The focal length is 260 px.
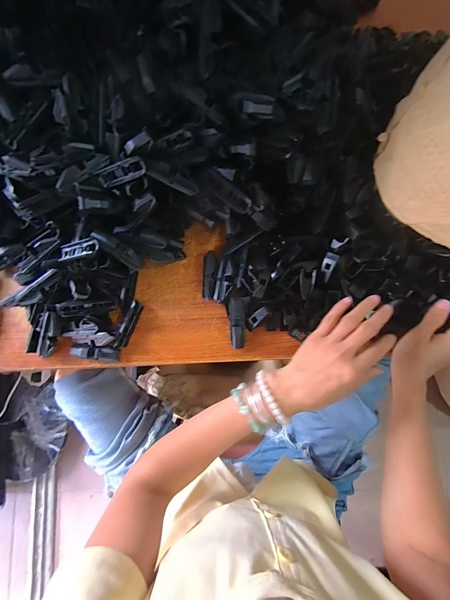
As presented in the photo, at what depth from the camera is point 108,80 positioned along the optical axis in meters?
0.297

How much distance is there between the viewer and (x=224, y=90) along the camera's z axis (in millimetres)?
311

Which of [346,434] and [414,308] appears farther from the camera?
[346,434]

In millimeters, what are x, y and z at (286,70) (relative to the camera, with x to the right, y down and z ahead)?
(74, -274, 314)

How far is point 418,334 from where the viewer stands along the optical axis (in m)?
0.326

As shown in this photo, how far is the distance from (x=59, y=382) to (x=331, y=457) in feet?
1.588

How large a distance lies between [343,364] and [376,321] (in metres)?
0.062

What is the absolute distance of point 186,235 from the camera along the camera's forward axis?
41.1cm

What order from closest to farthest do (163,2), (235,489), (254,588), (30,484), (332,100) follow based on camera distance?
(254,588), (163,2), (332,100), (235,489), (30,484)

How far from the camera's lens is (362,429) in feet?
1.405

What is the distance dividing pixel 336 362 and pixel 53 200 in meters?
0.410

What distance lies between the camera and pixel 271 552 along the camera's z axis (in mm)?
204

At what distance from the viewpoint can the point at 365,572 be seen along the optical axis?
0.713ft

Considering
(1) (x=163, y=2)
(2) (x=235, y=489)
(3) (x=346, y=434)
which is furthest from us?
(3) (x=346, y=434)

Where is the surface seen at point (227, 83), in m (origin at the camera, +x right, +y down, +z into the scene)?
(0.003, -0.257, 0.311)

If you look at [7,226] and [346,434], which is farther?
[346,434]

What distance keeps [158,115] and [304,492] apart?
0.509 m

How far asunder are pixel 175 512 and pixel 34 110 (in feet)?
1.766

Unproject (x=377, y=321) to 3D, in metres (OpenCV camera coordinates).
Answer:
(0.167, 0.024, 0.287)

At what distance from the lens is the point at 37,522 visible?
0.905 m

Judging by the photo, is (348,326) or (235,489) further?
(235,489)

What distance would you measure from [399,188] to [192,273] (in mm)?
288

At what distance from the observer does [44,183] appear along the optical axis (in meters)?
0.346
